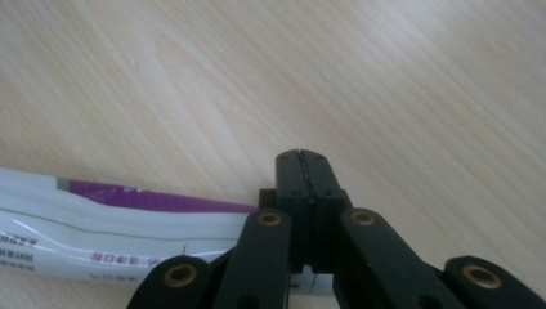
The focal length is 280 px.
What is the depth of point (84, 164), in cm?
12.5
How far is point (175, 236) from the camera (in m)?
0.088
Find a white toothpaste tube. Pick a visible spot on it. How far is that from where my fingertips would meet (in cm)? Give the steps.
Where the fingertips would meet: pixel (294, 170), depth ≈ 11.2 cm
White toothpaste tube: pixel (115, 222), depth ≈ 8.8 cm
Forward = object depth - fingertip depth = 8.8 - 11.2 = -2.4 cm
Right of the fingertips ≈ -5.8 cm
Down from the fingertips ≈ 1.5 cm
Straight-line distance = sqrt(forward^2 + right^2 + down^2) = sqrt((-2.4)^2 + (-5.8)^2 + 1.5^2) = 6.5 cm
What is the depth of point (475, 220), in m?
0.150
